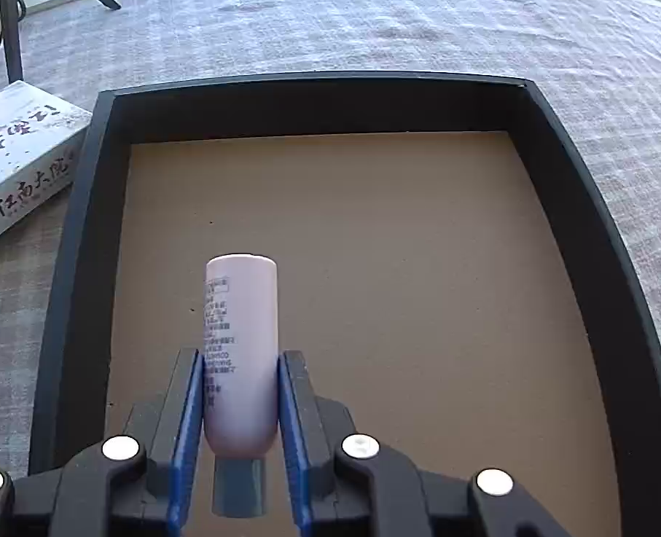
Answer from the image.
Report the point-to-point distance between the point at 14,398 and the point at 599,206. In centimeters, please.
36.8

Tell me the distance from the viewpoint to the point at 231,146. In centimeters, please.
30.0

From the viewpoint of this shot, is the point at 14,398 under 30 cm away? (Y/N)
Y

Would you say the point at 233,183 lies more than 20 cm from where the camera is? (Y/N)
Y

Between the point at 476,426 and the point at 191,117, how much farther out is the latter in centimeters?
6.1

